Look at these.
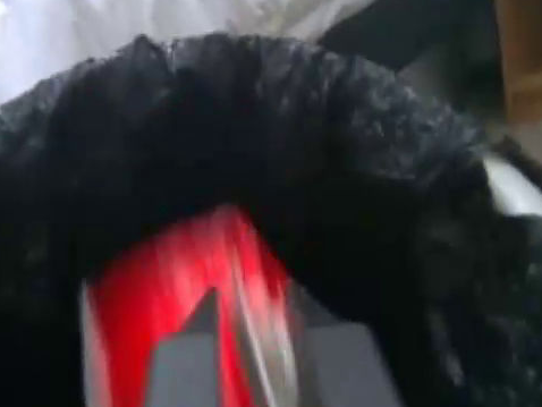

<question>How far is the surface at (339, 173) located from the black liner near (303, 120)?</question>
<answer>1.7 cm.</answer>
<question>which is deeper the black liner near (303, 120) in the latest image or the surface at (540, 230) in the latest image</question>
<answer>The black liner near (303, 120) in the latest image.</answer>
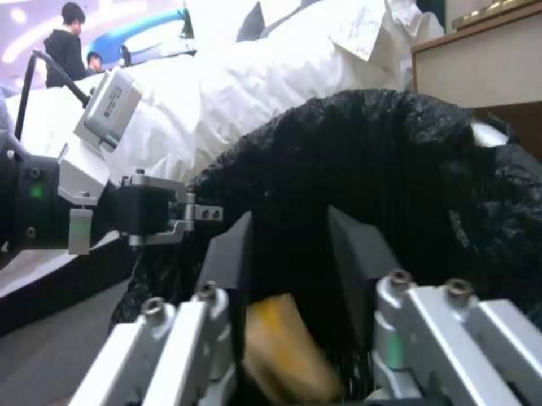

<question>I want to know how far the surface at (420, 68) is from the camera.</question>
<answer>87.8 cm.</answer>
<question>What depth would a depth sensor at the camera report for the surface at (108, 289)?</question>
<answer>67.7 cm.</answer>
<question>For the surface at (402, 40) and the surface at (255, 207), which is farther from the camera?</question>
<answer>The surface at (402, 40).</answer>
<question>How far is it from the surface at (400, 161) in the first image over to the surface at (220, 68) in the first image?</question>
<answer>6.4 cm.</answer>
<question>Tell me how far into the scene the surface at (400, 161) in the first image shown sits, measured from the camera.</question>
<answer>17.1 cm.</answer>
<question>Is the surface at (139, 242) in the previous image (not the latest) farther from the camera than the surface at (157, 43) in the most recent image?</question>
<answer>No.</answer>
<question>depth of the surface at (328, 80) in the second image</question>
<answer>79.5 cm.</answer>
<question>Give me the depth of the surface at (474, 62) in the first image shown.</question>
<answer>149.5 cm.</answer>
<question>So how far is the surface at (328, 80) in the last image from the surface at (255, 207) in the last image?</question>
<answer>61.9 cm.</answer>
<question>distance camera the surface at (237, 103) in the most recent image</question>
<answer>70.8 cm.</answer>
